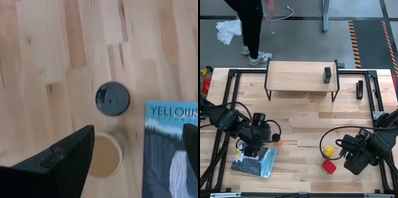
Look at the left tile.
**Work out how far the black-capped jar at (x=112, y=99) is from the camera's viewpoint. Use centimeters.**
22.4 cm

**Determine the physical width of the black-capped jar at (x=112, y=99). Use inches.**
1.7 in

